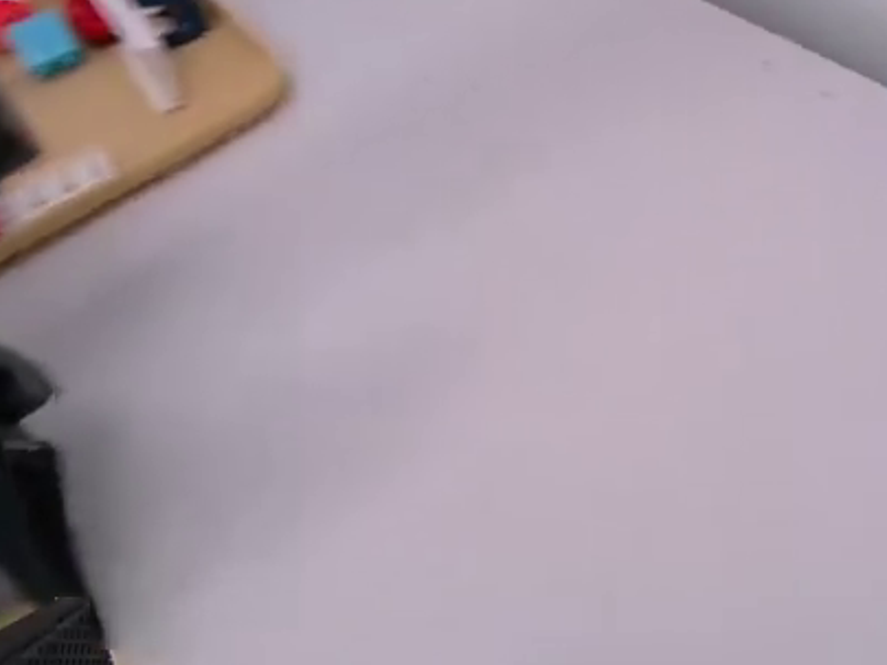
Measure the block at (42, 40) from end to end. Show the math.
Actual size ≈ 3.9 cm
Endpoints: (31, 17), (58, 72)
Size in pixels = √((58 − 31)² + (72 − 17)²) = 61 px
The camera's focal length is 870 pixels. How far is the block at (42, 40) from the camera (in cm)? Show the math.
Depth = focal length × actual size ÷ size in pixels = 870 × 3.9 ÷ 61 = 55.6 cm
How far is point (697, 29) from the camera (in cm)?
44.0
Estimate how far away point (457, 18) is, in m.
0.493
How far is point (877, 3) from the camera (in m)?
0.393
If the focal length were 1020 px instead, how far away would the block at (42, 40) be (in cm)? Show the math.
Depth = focal length × actual size ÷ size in pixels = 1020 × 3.9 ÷ 61 = 65.2 cm
